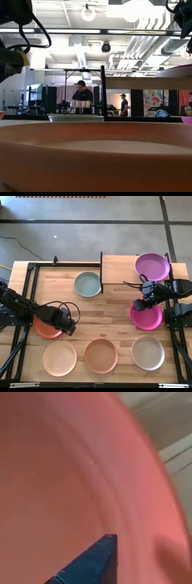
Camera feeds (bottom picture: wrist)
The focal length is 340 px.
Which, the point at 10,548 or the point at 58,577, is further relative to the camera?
the point at 10,548

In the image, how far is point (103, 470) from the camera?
11.4 centimetres

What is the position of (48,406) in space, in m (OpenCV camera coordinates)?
(-0.015, -0.026, 0.111)

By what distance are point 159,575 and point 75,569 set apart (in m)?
0.043

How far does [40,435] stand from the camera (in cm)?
11.7

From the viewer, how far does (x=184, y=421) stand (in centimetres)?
11.7

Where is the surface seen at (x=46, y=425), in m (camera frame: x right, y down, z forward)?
(-0.016, -0.021, 0.115)

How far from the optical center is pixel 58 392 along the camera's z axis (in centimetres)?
10.6

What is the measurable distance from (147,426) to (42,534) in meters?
0.055

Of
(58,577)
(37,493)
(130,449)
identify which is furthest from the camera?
(37,493)

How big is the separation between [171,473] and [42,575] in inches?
2.46

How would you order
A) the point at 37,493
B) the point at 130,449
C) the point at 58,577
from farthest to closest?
the point at 37,493 > the point at 130,449 > the point at 58,577

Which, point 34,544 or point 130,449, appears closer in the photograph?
point 130,449

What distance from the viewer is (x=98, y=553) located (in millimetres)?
88

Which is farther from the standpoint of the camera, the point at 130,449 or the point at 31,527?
the point at 31,527

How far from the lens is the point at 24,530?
0.415 feet

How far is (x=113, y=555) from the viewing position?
89mm

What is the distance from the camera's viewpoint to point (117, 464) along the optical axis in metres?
0.109

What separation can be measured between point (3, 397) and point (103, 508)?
5.0 centimetres

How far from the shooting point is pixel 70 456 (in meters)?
0.117

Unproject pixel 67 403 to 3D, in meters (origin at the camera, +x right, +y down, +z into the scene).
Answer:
(-0.009, -0.026, 0.107)
